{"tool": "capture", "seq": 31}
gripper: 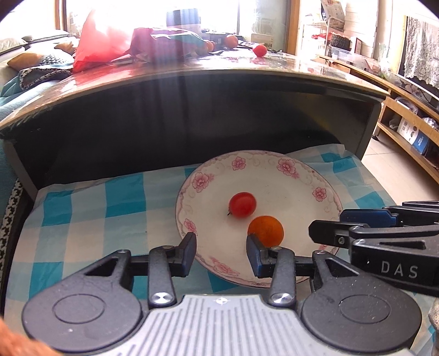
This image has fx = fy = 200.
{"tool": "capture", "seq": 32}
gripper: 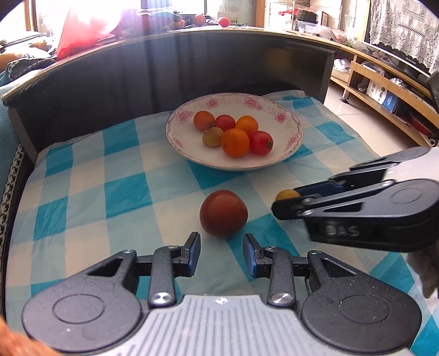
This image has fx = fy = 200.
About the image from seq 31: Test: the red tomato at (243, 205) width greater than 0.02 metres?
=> yes
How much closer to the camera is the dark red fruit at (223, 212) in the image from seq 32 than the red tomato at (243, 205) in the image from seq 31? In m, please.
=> 0.046 metres
